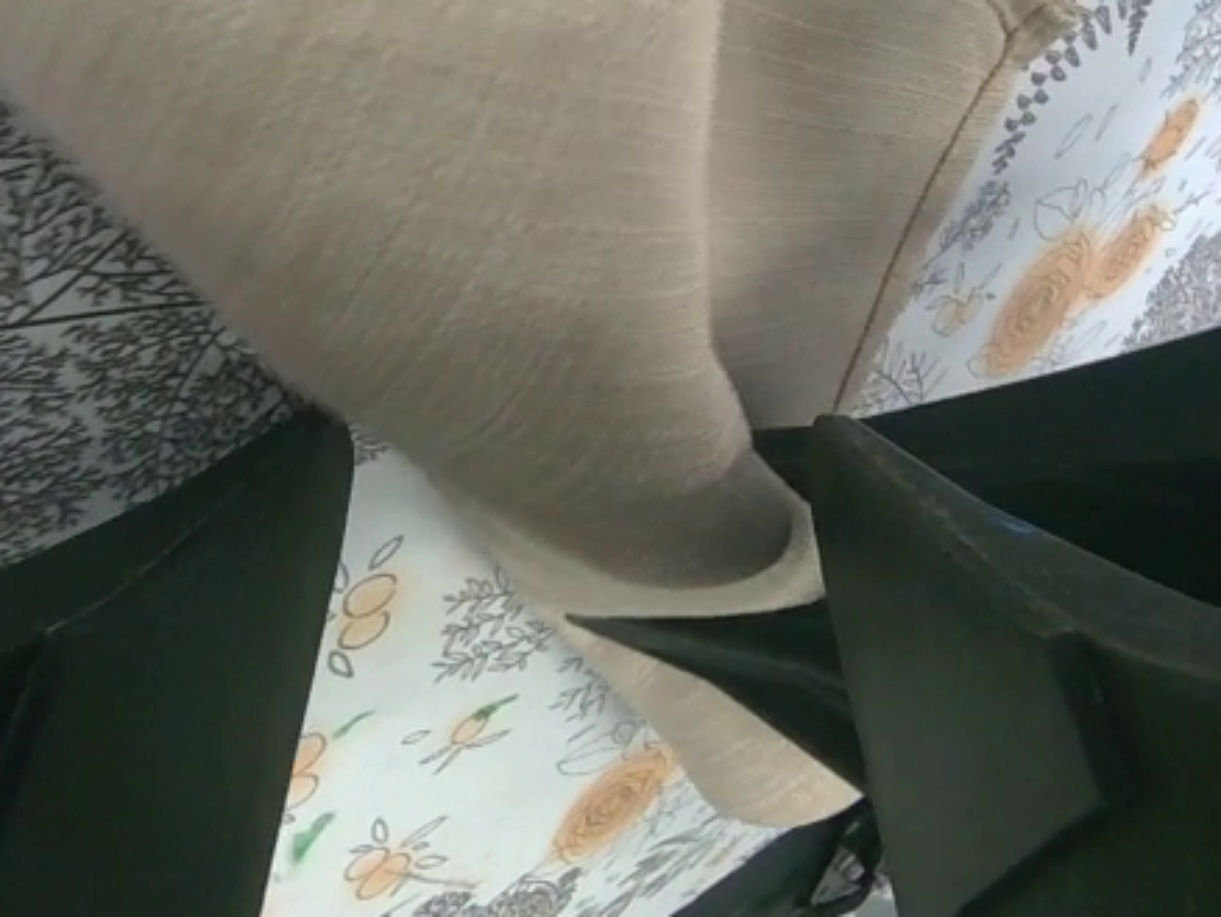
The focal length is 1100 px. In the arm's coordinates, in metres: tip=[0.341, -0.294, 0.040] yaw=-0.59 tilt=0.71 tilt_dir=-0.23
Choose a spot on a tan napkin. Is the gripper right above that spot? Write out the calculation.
Tan napkin: at (528, 57)
Where the gripper would land: (482, 355)
Error right in the picture ≈ -0.015 m (measured in the arm's xy plane; from this camera angle, the point appears right of the landing spot)
Error up in the picture ≈ 0.064 m
Picture right, in the arm's axes = (cos(yaw), sin(yaw)) = (cos(-0.59), sin(-0.59)) = (0.831, -0.556)
Picture up, in the arm's axes = (-sin(yaw), cos(yaw)) = (0.556, 0.831)
Move = error right × picture right + error up × picture up = -0.015 × (0.831, -0.556) + 0.064 × (0.556, 0.831) = (0.023, 0.062) m
Target = tip + move = (0.341, -0.294) + (0.023, 0.062) = (0.364, -0.232) m
Distance to move = √(0.023² + 0.062²) = 0.066 m
Lined up (within 0.02 m)? 0.066 ≥ 0.02, so no
